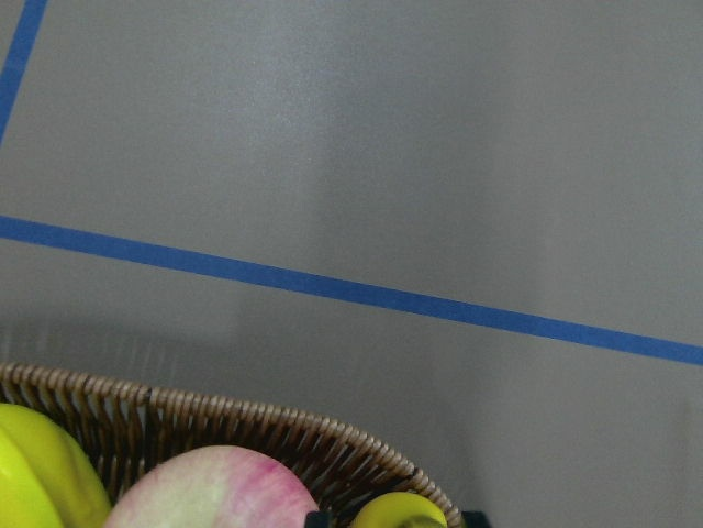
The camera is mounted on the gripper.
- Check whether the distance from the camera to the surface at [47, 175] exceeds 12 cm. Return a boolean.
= True
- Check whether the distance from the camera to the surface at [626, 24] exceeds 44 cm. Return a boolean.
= False
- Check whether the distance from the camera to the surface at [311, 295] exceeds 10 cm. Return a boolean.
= True
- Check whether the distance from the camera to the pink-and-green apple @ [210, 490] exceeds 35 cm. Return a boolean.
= False
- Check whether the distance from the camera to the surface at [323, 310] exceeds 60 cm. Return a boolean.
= False
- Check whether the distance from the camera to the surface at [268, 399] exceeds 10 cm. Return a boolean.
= True
